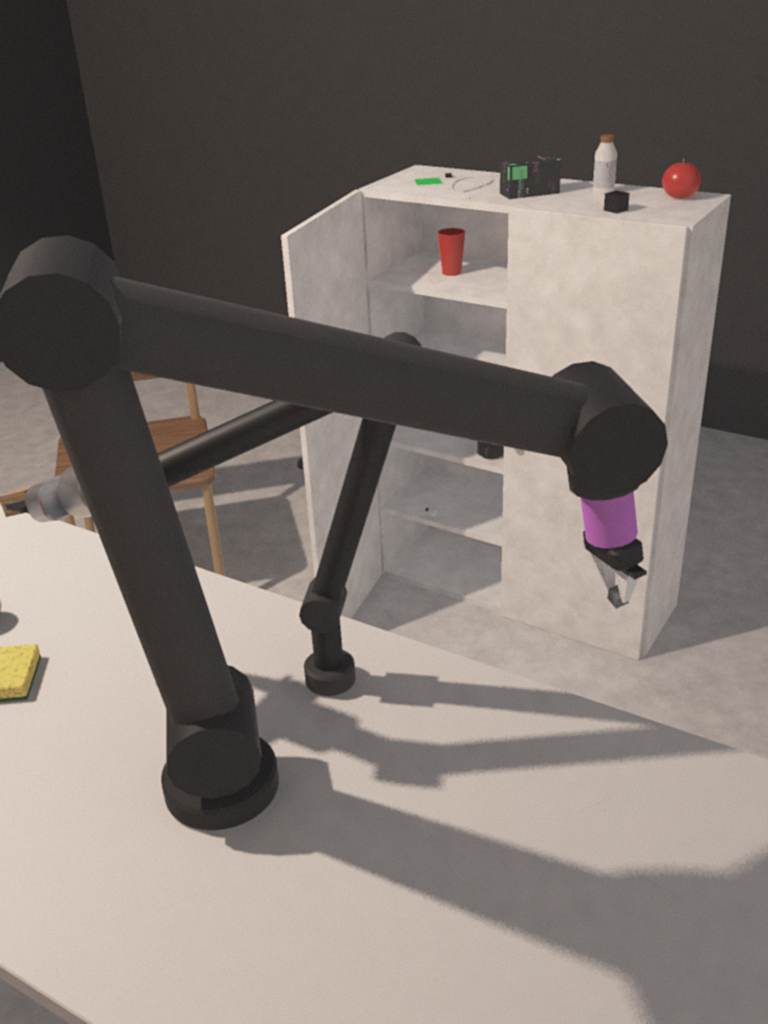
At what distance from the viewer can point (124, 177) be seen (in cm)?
491.6

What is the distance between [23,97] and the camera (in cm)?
453.4

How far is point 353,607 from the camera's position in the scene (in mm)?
2949

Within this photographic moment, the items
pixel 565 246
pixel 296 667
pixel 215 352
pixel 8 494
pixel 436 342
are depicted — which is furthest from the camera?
pixel 436 342

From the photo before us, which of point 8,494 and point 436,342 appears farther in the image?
point 436,342

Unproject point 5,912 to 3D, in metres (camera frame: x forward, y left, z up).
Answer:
(1.117, 0.419, -0.443)

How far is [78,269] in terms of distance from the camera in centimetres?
87.9

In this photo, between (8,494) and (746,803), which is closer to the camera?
(746,803)

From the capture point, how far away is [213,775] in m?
1.17

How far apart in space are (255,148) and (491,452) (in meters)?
2.38

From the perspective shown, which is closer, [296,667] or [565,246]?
[296,667]

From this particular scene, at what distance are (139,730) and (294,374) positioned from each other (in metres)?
0.63

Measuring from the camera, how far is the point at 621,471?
3.539 feet

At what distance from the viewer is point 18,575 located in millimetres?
1689

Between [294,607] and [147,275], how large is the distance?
3.96 meters

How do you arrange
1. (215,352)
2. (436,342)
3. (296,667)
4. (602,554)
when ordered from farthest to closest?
(436,342), (296,667), (602,554), (215,352)

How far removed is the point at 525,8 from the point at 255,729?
10.341 feet

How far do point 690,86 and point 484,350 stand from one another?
1.34 metres

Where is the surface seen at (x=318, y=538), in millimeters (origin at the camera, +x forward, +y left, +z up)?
(2628, 171, -69)

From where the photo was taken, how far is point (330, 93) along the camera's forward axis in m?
4.09

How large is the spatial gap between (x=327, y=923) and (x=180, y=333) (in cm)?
64.1

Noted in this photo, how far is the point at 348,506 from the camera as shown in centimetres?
124.5

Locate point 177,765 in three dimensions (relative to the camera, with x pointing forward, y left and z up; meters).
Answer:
(1.151, 0.236, -0.289)
